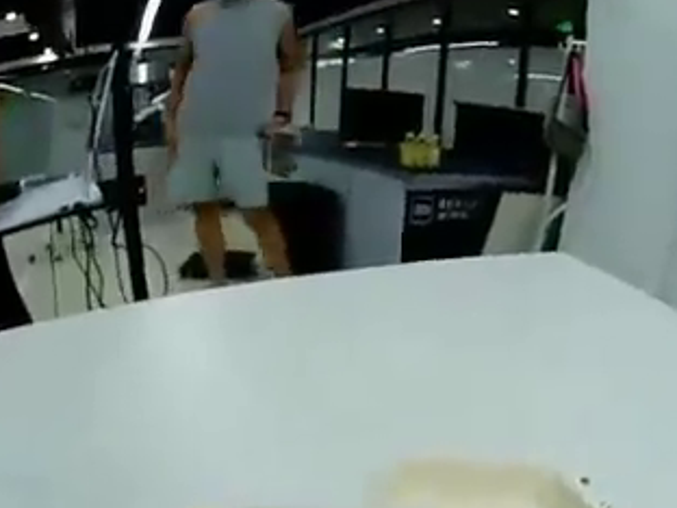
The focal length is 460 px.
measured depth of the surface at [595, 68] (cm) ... 210
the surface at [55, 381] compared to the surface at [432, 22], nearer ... surface at [55, 381]
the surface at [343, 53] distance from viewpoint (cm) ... 544
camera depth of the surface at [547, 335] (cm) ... 57
